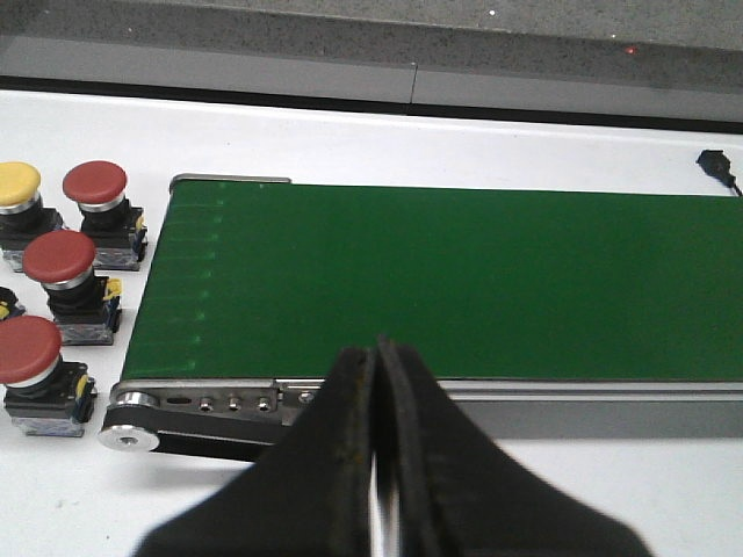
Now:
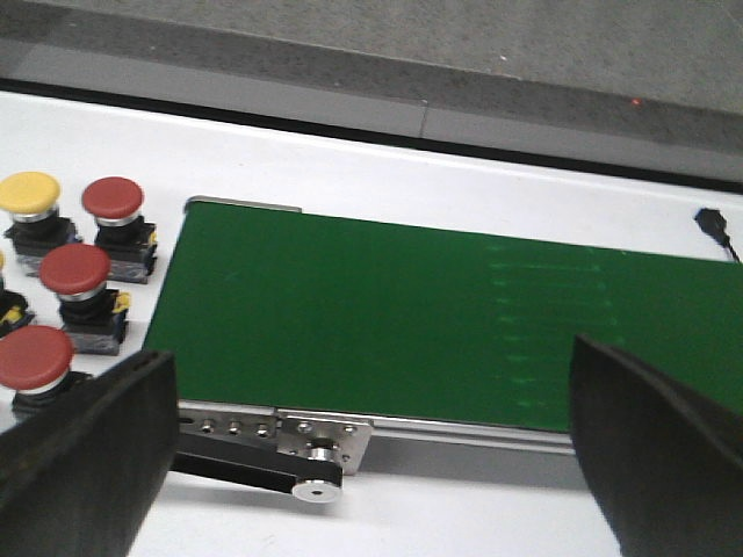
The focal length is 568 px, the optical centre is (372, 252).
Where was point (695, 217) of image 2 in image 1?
[698, 160]
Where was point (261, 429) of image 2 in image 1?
[262, 403]
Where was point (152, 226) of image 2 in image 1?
[139, 210]
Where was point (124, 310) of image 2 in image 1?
[116, 297]
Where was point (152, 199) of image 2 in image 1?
[138, 183]
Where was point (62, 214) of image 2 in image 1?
[45, 204]
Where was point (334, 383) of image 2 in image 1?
[336, 352]
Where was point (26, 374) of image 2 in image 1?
[13, 367]
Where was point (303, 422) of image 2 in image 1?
[304, 392]
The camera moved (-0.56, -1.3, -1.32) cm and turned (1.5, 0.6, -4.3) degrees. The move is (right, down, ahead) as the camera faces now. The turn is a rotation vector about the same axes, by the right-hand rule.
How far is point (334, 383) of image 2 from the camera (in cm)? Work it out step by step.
In image 1: (336, 352)
Lens distortion: small
Without the rotation = (336, 352) rotated by (-1.5, -0.6, 4.3) degrees = (322, 364)
Parallax in y = 364 - 383 = -19 px
Pixels from centre = 364 - 252 = 112 px
Depth = (focal length * move down - pixels from centre * move ahead) / parallax = (568 * (-1.3) - 112 * (-1.32)) / (-19) = (-738.4 - (-147.84)) / (-19) = -590.56 / (-19) = 31.1 cm
